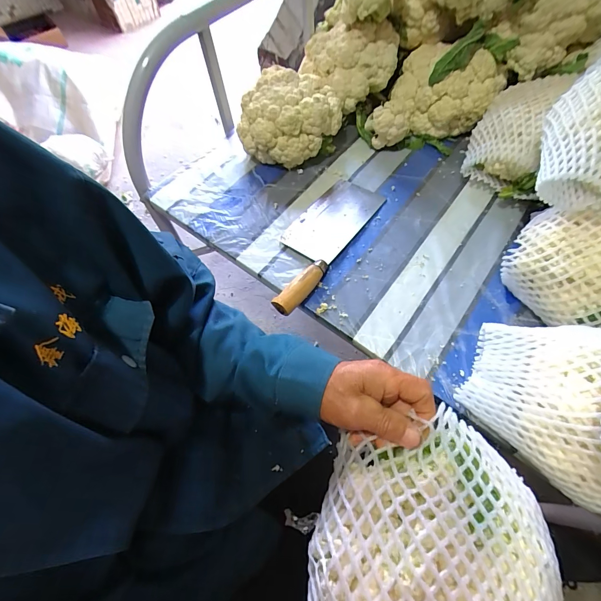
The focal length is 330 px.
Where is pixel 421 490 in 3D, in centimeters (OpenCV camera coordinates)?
(9.5, 14.9, 25.8)

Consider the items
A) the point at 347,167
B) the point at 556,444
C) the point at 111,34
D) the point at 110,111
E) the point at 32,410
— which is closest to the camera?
the point at 32,410

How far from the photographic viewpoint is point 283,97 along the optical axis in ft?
1.794

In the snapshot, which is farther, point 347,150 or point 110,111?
point 110,111

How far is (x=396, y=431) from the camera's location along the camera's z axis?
0.275m

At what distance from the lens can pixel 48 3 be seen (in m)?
1.583

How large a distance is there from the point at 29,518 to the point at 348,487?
0.209 m

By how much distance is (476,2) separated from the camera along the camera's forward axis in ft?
1.662

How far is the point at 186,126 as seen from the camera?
127.3 centimetres

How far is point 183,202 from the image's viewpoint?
23.10 inches

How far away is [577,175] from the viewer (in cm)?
34.6

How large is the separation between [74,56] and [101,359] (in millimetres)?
1346

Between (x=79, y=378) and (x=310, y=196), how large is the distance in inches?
18.59

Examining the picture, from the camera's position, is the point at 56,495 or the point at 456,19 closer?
the point at 56,495

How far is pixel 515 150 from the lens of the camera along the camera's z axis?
0.480 metres

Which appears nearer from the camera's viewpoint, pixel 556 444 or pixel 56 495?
pixel 56 495

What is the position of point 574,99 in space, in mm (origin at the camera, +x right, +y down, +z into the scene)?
(312, -229, 376)

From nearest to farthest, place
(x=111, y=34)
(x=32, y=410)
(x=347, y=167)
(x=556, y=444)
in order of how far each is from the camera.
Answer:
(x=32, y=410), (x=556, y=444), (x=347, y=167), (x=111, y=34)

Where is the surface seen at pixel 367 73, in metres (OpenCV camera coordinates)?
(0.118, -0.399, 0.580)

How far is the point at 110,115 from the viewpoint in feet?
3.981

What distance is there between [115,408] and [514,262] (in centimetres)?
46.6

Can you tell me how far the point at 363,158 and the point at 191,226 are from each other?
0.339 m

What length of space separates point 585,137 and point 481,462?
34.9 cm
